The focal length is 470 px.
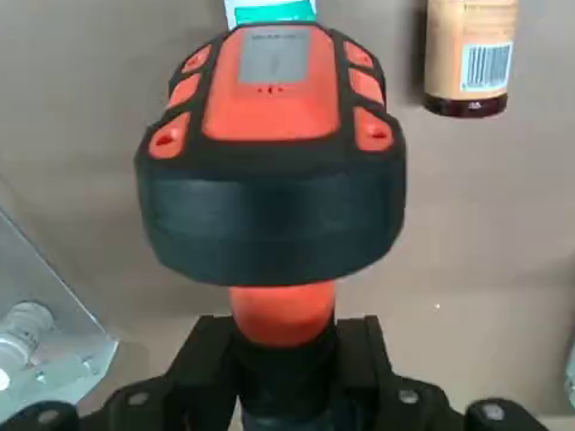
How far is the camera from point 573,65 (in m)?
0.252

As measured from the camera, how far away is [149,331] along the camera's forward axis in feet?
1.242

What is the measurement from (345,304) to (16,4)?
0.924 feet

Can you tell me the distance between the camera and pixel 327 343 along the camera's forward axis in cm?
12.3

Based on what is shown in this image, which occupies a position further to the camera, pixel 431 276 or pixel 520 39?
pixel 431 276

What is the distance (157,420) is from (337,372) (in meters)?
0.043

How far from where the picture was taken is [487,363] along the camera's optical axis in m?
0.385

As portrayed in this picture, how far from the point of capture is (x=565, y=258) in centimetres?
32.5

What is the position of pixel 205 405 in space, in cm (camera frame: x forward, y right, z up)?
(11.2, -1.9, -4.4)

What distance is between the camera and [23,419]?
0.322ft

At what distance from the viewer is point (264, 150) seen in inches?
3.49

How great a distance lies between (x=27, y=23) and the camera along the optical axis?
0.256 m

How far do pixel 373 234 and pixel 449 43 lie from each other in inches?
6.50

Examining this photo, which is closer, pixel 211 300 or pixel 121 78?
pixel 121 78

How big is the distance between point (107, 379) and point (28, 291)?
0.347 feet

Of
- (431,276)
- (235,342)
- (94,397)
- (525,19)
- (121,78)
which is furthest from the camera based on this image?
(94,397)

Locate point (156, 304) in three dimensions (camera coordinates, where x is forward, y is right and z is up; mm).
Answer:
(363, -99, -67)

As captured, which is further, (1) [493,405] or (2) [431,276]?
(2) [431,276]

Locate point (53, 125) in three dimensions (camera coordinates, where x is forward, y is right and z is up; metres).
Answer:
(0.288, -0.142, 0.055)

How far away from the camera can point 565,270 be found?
0.330 metres

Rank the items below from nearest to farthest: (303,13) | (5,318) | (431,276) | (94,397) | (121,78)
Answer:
(303,13)
(121,78)
(431,276)
(5,318)
(94,397)

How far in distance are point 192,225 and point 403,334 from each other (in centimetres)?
31.9

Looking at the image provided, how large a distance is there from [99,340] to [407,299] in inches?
9.60
